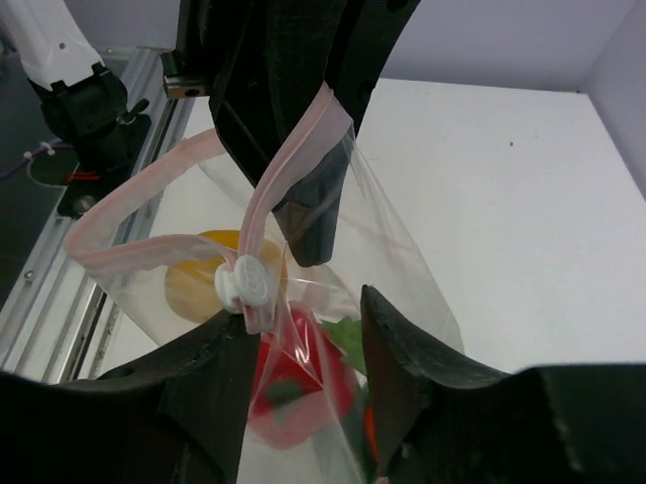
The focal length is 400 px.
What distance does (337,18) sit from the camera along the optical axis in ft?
0.40

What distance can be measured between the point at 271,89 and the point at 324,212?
0.188ft

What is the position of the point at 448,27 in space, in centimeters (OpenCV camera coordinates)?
(21.1, -37.1, 67.5)

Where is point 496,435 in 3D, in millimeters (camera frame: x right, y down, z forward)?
(13, 15, 30)

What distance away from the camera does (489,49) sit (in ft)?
2.31

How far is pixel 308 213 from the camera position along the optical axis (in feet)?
0.55

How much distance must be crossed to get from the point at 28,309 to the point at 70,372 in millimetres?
96

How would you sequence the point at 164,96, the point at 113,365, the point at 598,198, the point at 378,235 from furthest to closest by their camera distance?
the point at 164,96 → the point at 598,198 → the point at 378,235 → the point at 113,365

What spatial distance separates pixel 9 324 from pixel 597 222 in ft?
2.45

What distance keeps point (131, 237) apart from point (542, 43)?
29.10 inches

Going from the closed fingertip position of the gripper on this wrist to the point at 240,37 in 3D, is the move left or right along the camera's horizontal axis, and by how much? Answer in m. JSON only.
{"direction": "left", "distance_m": 0.023}

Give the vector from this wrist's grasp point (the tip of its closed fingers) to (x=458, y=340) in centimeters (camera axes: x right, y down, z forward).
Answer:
(15.5, 8.8, 29.8)

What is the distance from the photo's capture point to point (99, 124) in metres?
0.47

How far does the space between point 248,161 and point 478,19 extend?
0.66 metres

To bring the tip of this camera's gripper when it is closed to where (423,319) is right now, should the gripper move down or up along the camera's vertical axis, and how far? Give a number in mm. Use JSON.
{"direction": "down", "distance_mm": 66}

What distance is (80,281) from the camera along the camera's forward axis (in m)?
0.46

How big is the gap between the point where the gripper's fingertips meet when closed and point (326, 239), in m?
0.04

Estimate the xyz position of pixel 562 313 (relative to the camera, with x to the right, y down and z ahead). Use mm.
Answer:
(286, 82, 475)

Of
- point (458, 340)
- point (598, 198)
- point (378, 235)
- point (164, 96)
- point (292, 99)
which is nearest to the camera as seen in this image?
point (292, 99)

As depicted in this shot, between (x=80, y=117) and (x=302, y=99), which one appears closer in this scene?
(x=302, y=99)

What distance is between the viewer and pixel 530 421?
33mm

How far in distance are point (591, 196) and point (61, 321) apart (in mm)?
719

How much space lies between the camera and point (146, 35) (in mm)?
701

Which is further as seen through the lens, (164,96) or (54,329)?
(164,96)

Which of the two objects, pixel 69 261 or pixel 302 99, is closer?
pixel 302 99

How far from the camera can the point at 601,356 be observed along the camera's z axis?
0.45 metres

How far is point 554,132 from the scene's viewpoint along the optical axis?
66.0cm
